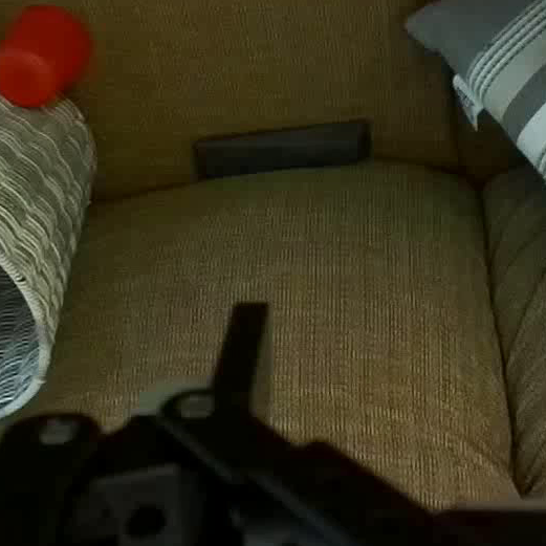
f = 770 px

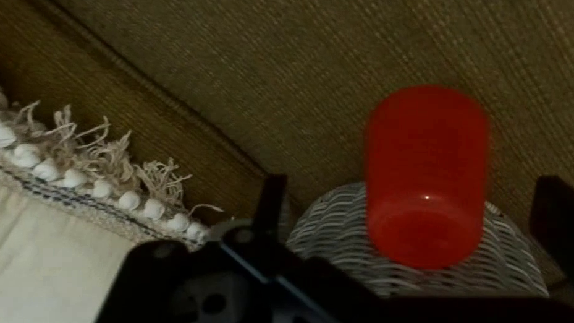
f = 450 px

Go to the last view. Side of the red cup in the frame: right.
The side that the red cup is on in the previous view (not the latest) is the left.
